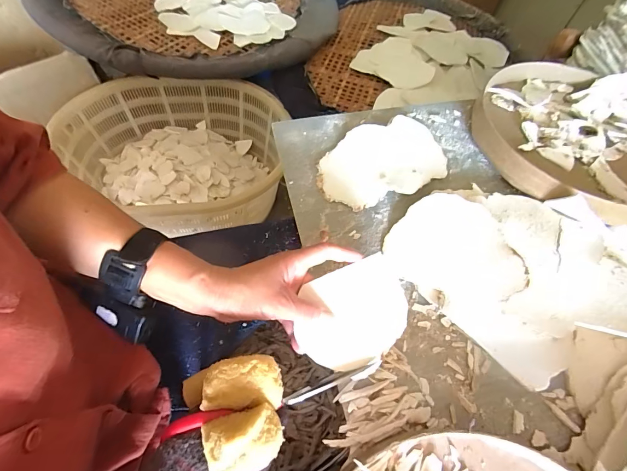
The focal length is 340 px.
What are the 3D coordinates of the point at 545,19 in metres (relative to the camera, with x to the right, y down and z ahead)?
(0.968, -0.897, 1.422)

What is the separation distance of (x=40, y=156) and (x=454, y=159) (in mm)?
486

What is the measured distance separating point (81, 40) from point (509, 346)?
1.116 metres

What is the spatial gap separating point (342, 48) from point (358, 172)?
0.793 m

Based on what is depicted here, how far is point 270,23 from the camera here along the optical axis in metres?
1.040

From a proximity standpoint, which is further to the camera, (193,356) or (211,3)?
(211,3)

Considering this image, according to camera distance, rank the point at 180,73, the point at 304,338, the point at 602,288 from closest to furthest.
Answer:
the point at 304,338
the point at 602,288
the point at 180,73

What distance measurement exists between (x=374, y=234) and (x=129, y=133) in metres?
0.918

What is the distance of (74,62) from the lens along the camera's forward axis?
2.942ft

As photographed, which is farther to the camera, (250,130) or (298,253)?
(250,130)

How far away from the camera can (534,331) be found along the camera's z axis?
0.350 meters

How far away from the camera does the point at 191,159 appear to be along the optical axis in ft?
3.282

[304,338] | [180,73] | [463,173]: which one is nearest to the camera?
[304,338]

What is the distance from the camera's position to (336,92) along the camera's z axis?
976 mm

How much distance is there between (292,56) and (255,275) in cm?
88.4

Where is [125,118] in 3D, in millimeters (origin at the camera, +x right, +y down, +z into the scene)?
(-551, -344, 1001)

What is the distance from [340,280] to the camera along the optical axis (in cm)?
34.2

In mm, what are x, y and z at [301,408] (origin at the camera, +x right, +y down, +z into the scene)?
(-18, 247, 488)

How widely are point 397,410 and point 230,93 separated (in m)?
0.950

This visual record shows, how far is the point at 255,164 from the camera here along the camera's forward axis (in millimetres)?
1106

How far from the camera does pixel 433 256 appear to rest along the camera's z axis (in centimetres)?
40.2

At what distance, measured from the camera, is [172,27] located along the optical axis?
1.000 m

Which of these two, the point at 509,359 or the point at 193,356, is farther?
the point at 193,356
